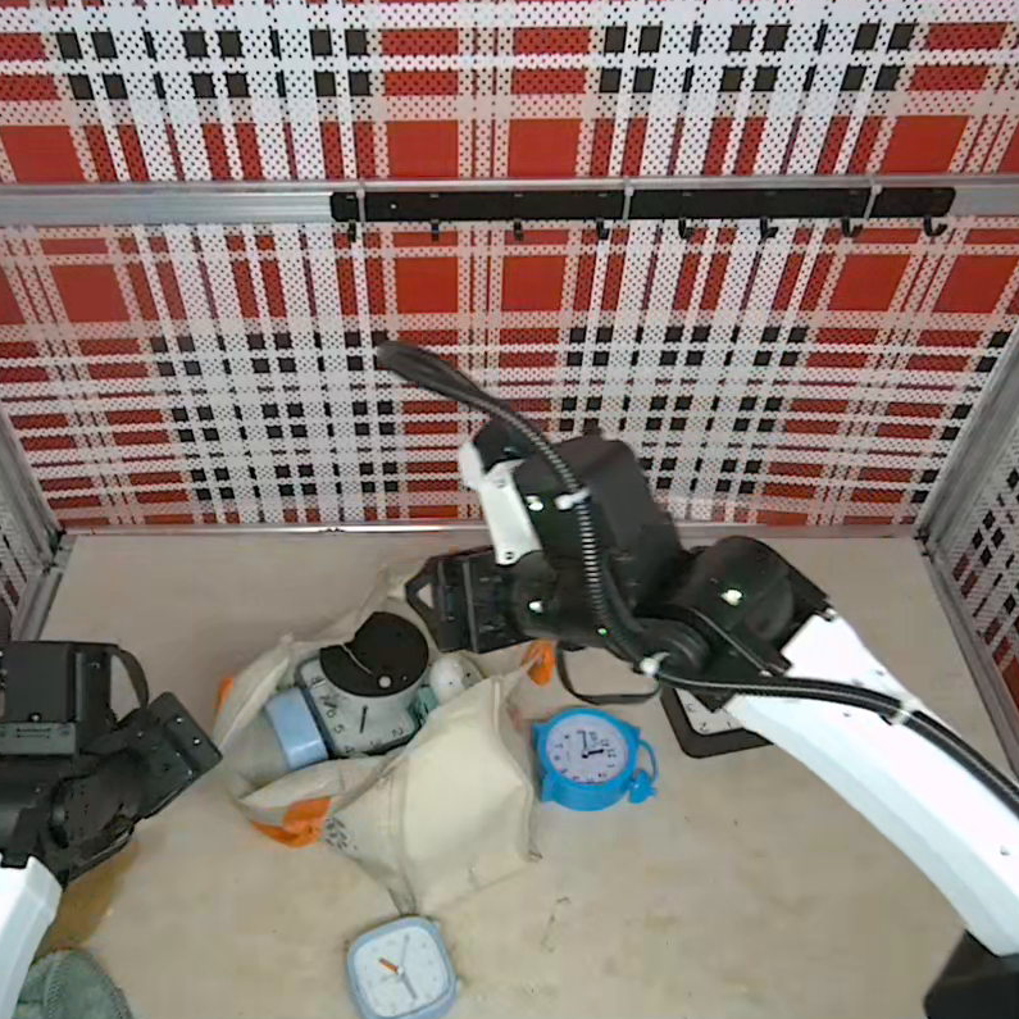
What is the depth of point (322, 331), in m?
1.057
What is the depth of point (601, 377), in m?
1.113
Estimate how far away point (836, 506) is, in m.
1.247
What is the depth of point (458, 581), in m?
0.602
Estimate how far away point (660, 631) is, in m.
0.481
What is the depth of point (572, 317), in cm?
104.4
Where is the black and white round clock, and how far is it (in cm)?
(378, 663), 92.3 cm
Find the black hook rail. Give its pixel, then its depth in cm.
(683, 205), 88.6 cm
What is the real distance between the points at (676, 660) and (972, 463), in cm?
87.9
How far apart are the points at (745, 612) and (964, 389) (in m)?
0.833
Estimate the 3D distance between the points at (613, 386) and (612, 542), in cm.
67.6
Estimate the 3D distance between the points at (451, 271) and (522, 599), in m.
0.541
